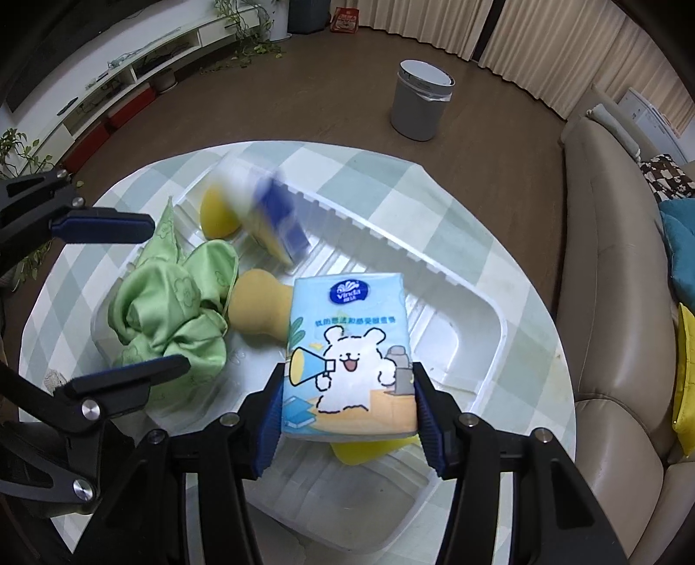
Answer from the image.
Does the light-blue tissue pack have a width larger than 6.8 cm? (Y/N)
N
